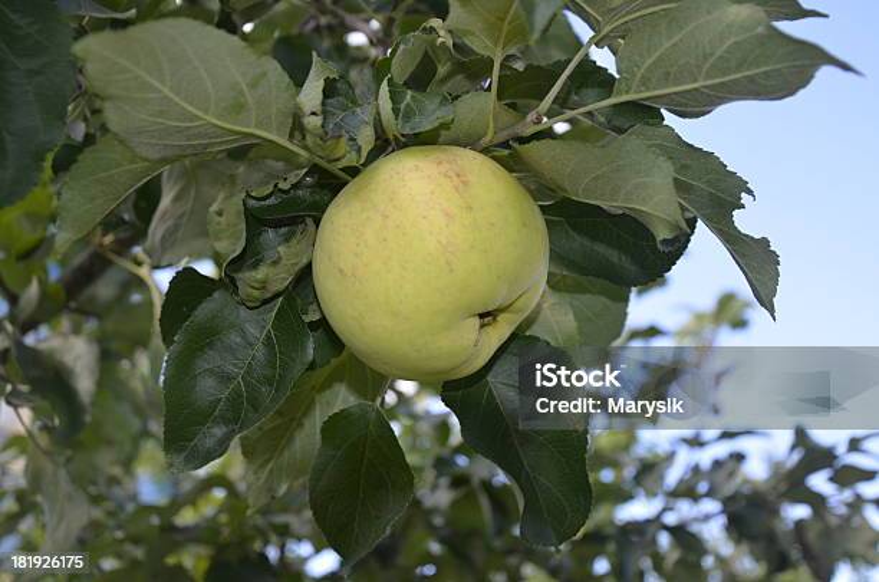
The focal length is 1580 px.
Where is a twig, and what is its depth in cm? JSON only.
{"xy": [30, 433], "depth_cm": 81.1}
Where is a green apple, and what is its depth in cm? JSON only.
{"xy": [431, 263], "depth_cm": 49.9}
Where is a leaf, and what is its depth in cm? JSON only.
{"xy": [185, 88], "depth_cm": 49.7}
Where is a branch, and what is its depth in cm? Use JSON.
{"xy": [86, 272], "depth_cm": 91.3}
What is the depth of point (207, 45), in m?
0.492
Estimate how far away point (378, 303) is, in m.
0.506
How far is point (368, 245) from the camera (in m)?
0.504
